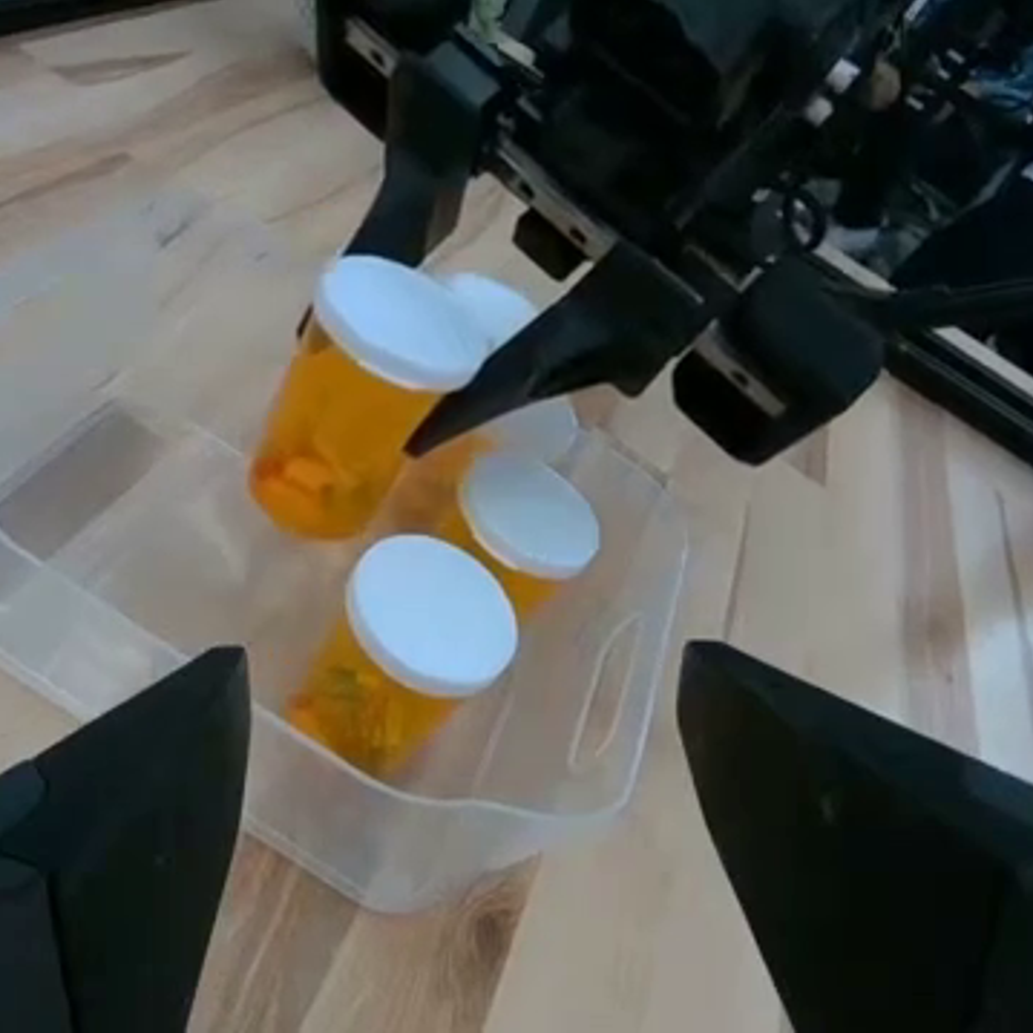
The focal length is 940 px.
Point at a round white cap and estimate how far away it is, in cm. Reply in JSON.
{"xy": [392, 317], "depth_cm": 22.4}
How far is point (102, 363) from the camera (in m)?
0.341
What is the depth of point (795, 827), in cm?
8.0
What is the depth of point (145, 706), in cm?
8.8
